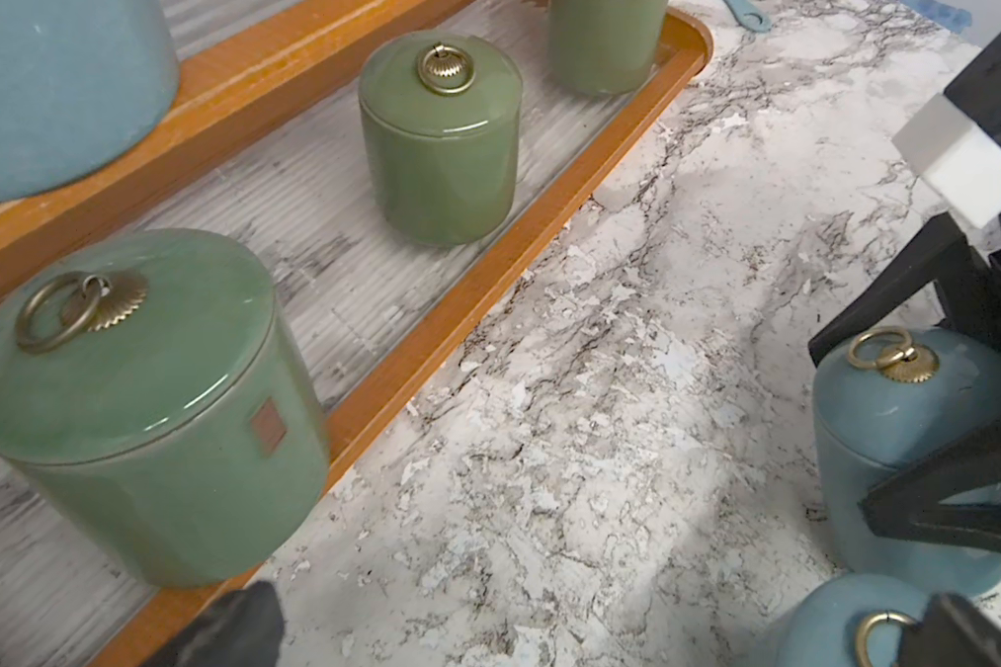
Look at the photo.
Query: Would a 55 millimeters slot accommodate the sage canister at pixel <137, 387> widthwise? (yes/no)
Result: no
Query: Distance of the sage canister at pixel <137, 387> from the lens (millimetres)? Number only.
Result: 174
